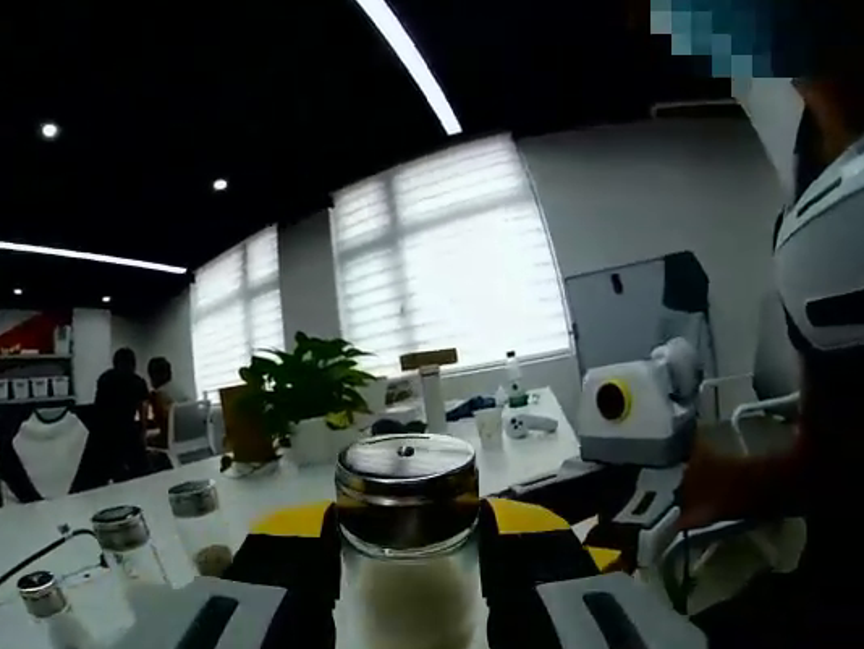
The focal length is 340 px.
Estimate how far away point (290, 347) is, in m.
2.952
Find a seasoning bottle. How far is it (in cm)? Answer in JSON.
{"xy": [201, 525], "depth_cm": 25.7}
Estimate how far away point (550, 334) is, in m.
2.142
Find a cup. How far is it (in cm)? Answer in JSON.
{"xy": [489, 419], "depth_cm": 78.8}
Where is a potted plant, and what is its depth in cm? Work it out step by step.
Pixel: (306, 387)
Opposite edges: (264, 422), (364, 370)
Size in pixels = sqrt((364 - 264)^2 + (422 - 370)^2) = 113 px
Actual size ≈ 30.8 cm
Distance from the camera = focal length * actual size / size in pixels = 340 * 30.8 / 113 = 92.7 cm
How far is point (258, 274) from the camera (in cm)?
318.4
